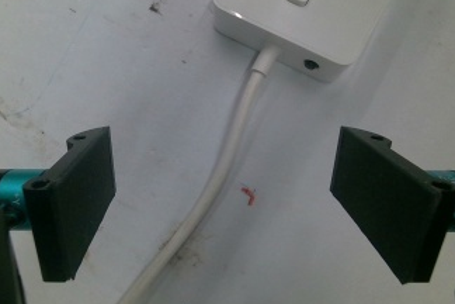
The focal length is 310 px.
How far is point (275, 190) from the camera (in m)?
0.182
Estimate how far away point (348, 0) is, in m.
0.162
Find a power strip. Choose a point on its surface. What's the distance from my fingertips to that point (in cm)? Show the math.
Where the fingertips would meet: at (222, 162), depth ≈ 11.4 cm
Power strip: at (309, 11), depth ≈ 16.3 cm
Ahead = object depth - fingertip depth = 16.3 - 11.4 = 4.9 cm
Right of the fingertips ≈ 5.1 cm
Down from the fingertips ≈ -7.7 cm
Straight-line distance = √(ahead² + right² + down²) = √(4.9² + 5.1² + (-7.7)²) = 10.5 cm
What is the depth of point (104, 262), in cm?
18.8
